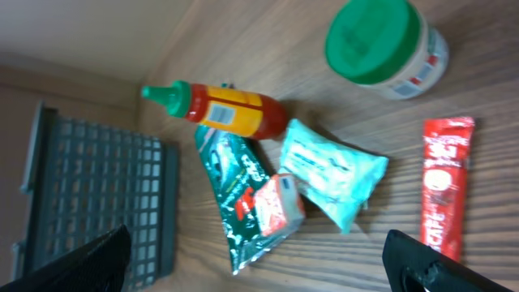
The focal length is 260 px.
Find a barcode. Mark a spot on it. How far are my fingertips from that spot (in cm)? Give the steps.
Where the fingertips would meet: at (256, 241), depth ≈ 9.5 cm
Barcode: at (222, 113), depth ≈ 30.2 cm
Forward = object depth - fingertip depth = 30.2 - 9.5 = 20.7 cm
Right of the fingertips ≈ -3.9 cm
Down from the fingertips ≈ -7.2 cm
Total distance = sqrt(forward^2 + right^2 + down^2) = sqrt(20.7^2 + (-3.9)^2 + (-7.2)^2) = 22.3 cm
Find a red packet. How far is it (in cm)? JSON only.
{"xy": [448, 132], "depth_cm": 20.6}
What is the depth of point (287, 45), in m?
0.380
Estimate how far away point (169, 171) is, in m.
0.628
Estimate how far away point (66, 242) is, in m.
0.470
